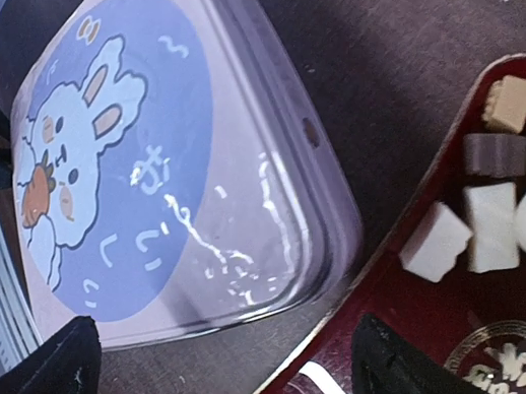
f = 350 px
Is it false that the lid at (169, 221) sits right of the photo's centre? Yes.
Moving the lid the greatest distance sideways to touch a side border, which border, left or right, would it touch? Right.
